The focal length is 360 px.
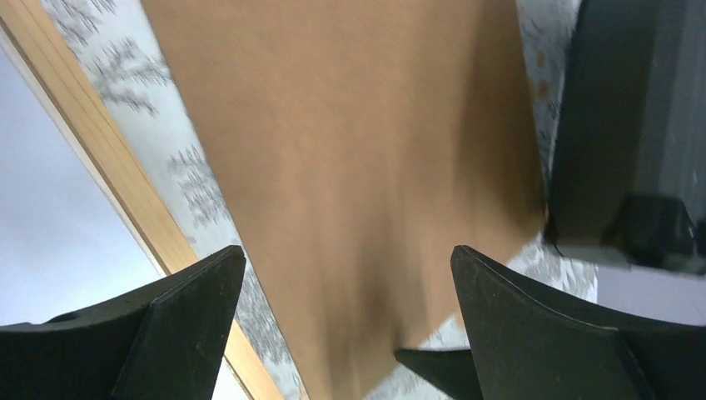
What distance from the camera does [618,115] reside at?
0.309m

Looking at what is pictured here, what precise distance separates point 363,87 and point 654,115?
8.27 inches

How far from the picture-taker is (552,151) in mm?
473

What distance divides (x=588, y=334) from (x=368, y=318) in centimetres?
24.3

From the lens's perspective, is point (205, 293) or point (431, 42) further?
point (431, 42)

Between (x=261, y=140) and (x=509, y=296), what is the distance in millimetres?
181

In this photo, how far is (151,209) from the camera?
194mm

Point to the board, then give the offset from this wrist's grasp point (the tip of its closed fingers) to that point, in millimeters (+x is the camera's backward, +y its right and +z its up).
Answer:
(358, 125), offset (-127, 5, 79)

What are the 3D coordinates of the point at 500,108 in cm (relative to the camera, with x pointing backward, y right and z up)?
(-39.5, 16.2, 10.5)

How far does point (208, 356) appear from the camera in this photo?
110 millimetres

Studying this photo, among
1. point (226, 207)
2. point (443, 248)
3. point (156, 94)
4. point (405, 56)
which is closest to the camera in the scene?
point (156, 94)

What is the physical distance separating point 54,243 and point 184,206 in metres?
0.061

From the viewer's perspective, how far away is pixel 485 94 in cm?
37.6

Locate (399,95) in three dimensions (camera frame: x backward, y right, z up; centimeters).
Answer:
(-30.1, 3.7, 9.1)

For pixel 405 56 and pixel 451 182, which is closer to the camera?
pixel 405 56

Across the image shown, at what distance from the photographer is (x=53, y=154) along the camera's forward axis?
0.169 metres

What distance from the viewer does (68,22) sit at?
0.169m

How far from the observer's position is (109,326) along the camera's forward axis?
0.066 metres
